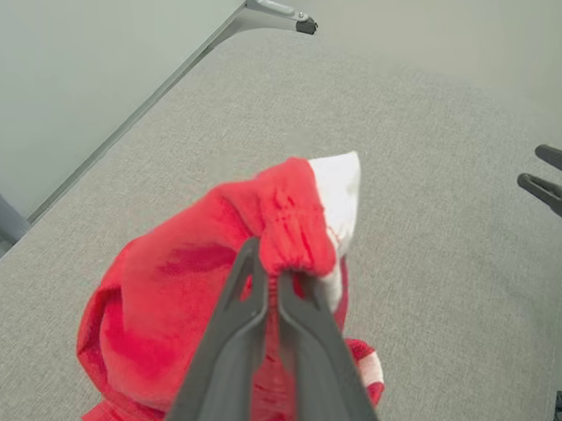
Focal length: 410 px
Find the distance between the tabletop at (x=434, y=272) and the camera.
Somewhere near 0.348m.
Find the distance between the surface at (x=70, y=313) and the camera.
Somewhere near 0.306m.
Find the distance between the surface at (x=45, y=239) and the camera.
Somewhere near 0.347m.
Find the distance between the surface at (x=300, y=98) and the camera.
Somewhere near 0.462m.
Find the distance between the surface at (x=501, y=331) and the camera.
Somewhere near 0.324m.
Find the distance between the surface at (x=338, y=60) and the camera.
Somewhere near 0.504m.
Checking: how far is the surface at (x=202, y=117) from my camera right now?
About 0.438m.
